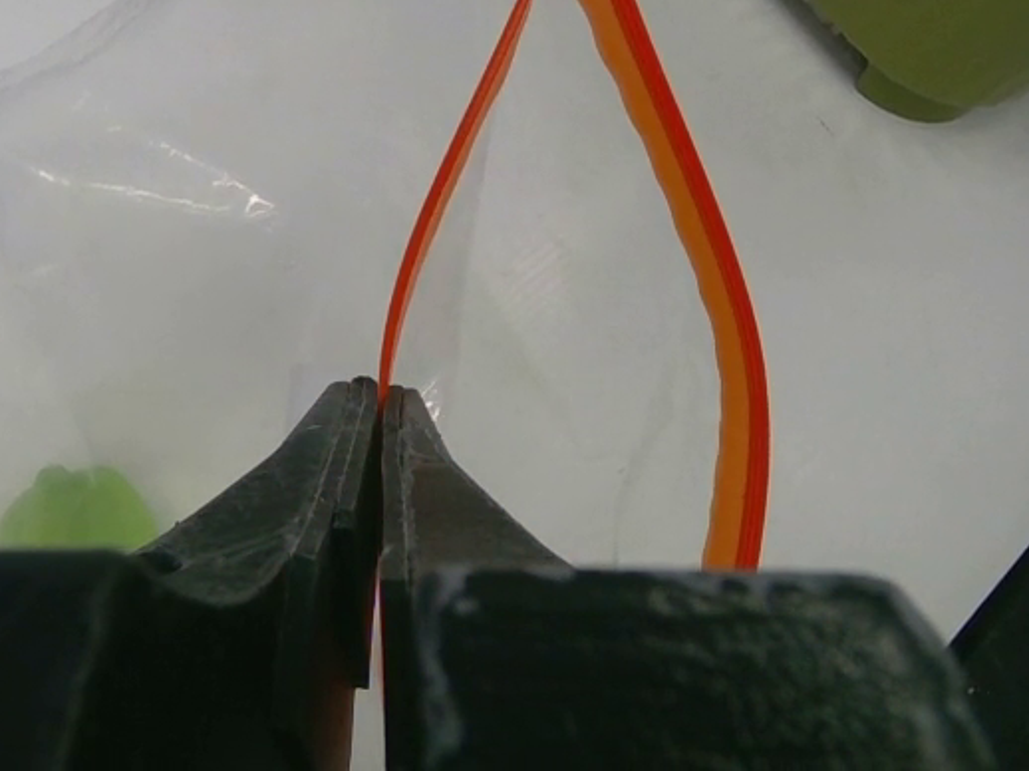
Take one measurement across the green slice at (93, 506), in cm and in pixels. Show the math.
True size ≈ 5.0 cm
Endpoints: (11, 505), (150, 508)
Size in pixels = √((150 - 11)² + (508 - 505)²) = 139 px
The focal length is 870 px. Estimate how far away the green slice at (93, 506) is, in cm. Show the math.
Distance = focal length · true size / size in pixels = 870 · 5.0 / 139 = 31.3 cm
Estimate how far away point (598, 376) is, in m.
0.39
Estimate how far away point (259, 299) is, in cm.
37.0
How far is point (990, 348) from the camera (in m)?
0.44
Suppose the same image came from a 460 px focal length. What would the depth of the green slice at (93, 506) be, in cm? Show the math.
Distance = focal length · true size / size in pixels = 460 · 5.0 / 139 = 16.5 cm
